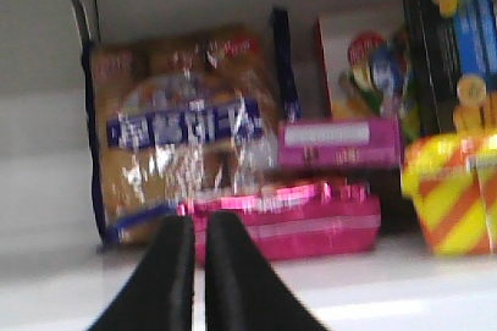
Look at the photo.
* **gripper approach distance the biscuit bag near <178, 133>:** 0.39m.
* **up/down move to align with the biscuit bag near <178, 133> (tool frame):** Down: 0.14m.
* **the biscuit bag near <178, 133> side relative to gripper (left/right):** Left.
